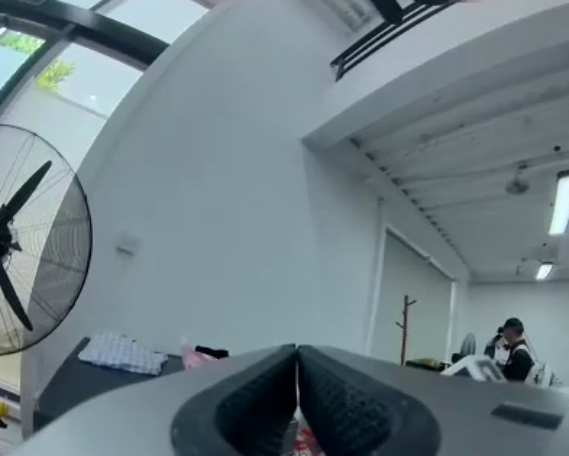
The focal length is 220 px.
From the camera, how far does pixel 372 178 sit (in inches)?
96.71

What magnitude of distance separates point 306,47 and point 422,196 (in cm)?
250.2

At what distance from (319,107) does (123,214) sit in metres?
1.80

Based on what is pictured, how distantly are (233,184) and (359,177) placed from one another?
150.5 cm

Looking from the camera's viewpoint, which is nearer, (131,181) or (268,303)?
(131,181)

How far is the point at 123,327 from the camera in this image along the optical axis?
1039 mm

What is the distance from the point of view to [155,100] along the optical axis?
4.251ft

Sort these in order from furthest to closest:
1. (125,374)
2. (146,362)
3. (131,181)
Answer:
(131,181) > (146,362) > (125,374)

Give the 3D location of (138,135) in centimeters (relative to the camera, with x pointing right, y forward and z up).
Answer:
(-94.7, 121.9, 60.1)

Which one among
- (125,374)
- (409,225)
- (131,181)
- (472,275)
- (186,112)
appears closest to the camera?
(125,374)

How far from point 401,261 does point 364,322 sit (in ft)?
3.98

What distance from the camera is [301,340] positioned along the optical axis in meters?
1.69

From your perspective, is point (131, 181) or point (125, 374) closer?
point (125, 374)

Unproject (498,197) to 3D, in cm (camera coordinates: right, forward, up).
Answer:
(283.2, 215.0, 42.9)

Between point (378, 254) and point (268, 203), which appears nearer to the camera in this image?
point (268, 203)

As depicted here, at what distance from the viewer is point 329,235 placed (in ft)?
6.62

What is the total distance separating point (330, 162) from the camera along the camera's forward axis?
2.16 meters

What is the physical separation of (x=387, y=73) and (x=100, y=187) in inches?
77.13

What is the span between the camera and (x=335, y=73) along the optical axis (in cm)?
246.5

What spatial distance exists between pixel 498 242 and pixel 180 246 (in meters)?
5.12

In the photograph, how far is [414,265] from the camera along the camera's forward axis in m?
3.09

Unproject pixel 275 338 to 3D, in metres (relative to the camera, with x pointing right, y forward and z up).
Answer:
(-0.073, 1.565, -0.847)

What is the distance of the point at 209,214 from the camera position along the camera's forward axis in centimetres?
142.8
